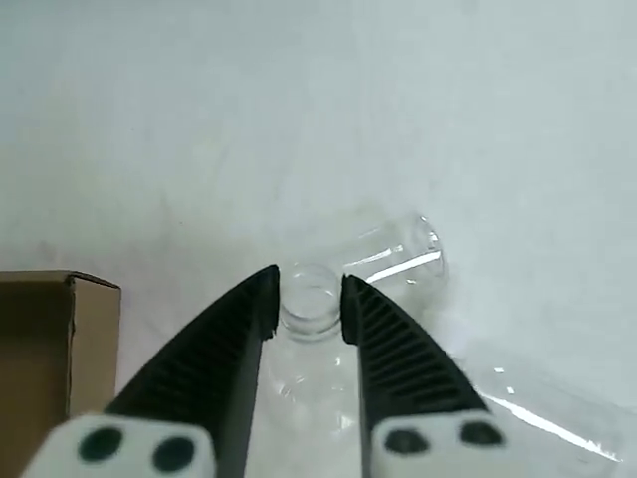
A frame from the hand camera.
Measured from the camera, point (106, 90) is 233 millimeters away.
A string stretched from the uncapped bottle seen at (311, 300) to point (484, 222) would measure 95 millimeters.
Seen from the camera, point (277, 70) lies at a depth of 238 millimeters.
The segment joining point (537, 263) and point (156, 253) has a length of 187 millimeters.
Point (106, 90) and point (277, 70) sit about 88 millimeters from each other.
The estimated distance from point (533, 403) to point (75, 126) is 263 millimeters.
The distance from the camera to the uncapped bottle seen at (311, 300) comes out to 216 millimeters.
